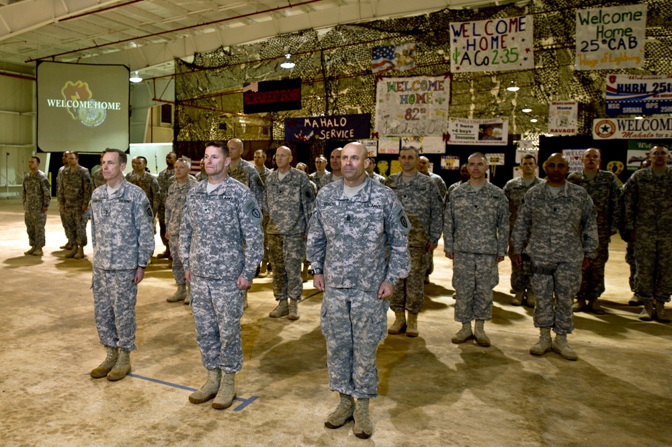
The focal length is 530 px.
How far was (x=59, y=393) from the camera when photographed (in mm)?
3664

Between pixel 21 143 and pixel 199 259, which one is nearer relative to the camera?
pixel 199 259

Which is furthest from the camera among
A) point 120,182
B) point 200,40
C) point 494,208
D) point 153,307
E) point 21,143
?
point 21,143

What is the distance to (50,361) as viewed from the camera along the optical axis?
4.30m

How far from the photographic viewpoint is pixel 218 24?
51.6ft

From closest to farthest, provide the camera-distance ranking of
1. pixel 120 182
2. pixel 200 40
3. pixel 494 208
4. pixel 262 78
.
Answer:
pixel 120 182 < pixel 494 208 < pixel 262 78 < pixel 200 40

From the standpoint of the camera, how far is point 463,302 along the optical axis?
4914 mm

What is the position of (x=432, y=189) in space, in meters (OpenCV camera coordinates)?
(0.94, -0.33, 5.11)

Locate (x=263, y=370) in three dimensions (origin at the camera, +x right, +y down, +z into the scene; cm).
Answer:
(-58, 117, 420)

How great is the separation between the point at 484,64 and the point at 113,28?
1326 centimetres

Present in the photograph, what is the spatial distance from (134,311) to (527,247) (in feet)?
10.9

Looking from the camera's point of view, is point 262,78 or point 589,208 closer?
point 589,208

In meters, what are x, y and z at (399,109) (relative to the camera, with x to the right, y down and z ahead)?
(1.08, -1.94, 8.93)

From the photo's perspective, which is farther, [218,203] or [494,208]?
[494,208]

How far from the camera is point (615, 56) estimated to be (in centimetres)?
736

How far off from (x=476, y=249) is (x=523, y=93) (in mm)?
4730

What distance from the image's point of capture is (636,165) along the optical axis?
8414mm

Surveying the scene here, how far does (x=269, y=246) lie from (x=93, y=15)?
1318 centimetres

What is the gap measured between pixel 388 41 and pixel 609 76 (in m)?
3.59

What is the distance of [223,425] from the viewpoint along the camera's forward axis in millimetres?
3207

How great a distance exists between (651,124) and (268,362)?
21.0 feet

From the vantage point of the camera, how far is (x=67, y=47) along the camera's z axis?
19.9 metres

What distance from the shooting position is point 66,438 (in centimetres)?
303
